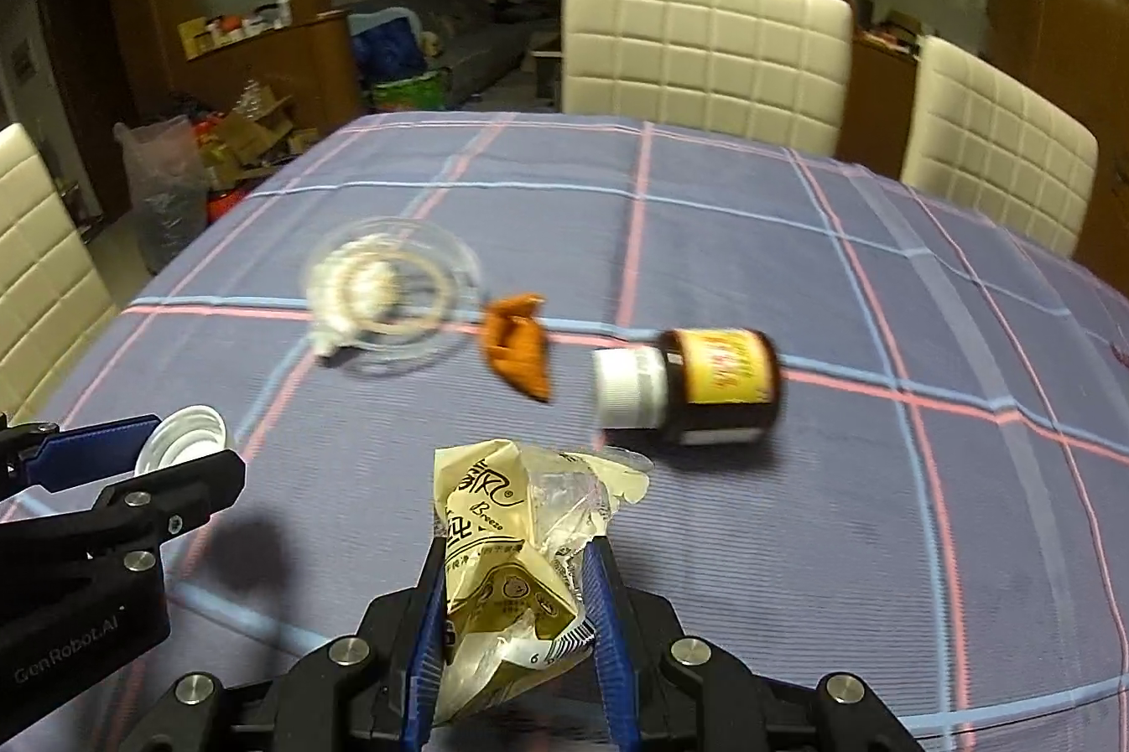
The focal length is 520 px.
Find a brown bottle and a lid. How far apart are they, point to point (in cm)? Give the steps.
Brown bottle: at (695, 385), depth: about 17.0 cm
Lid: at (630, 377), depth: about 17.9 cm
Difference in the image plane: about 2.2 cm
Depth difference = 17.9 - 17.0 = 0.9 cm
Distance = sqrt(difference in the image plane^2 + depth difference^2) = sqrt(2.2^2 + 0.9^2) = 2.4 cm
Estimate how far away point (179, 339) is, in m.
0.268
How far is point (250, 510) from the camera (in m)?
0.190
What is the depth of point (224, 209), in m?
1.946
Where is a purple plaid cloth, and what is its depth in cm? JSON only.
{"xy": [951, 525], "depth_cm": 16.7}
